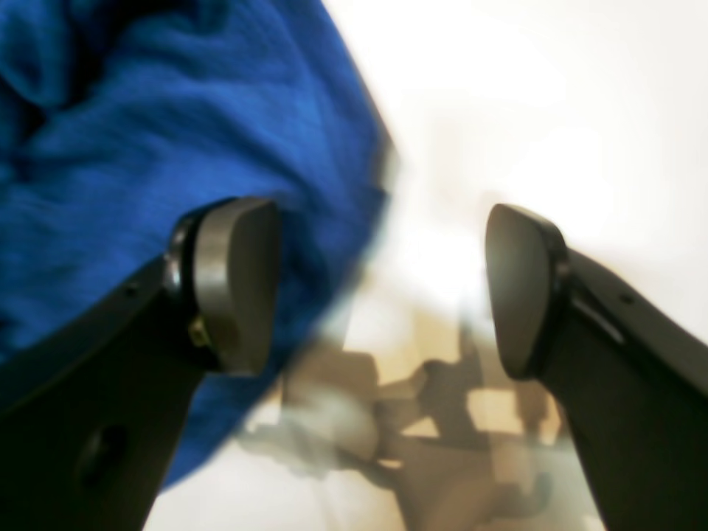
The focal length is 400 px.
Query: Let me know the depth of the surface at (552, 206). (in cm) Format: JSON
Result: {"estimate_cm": 12}
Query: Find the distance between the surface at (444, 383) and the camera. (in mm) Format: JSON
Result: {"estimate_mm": 140}
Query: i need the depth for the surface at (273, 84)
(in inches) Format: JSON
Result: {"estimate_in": 5}
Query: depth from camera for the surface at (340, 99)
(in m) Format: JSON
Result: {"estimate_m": 0.12}
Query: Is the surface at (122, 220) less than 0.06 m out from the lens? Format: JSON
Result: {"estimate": false}
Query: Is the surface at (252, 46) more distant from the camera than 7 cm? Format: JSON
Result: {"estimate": true}
